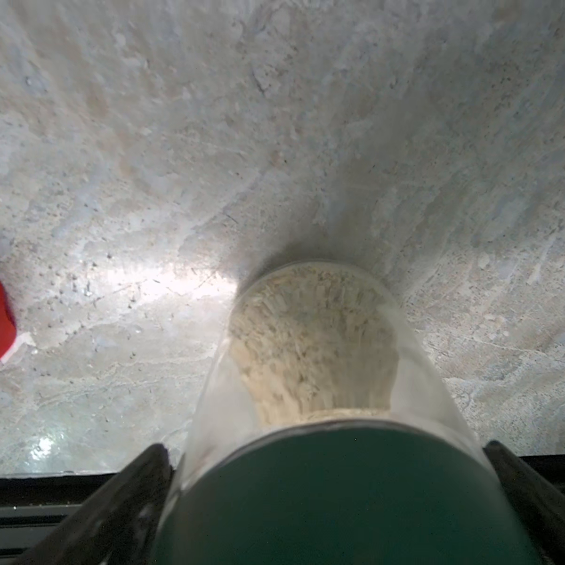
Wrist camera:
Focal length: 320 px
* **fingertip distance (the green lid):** 4.5 cm.
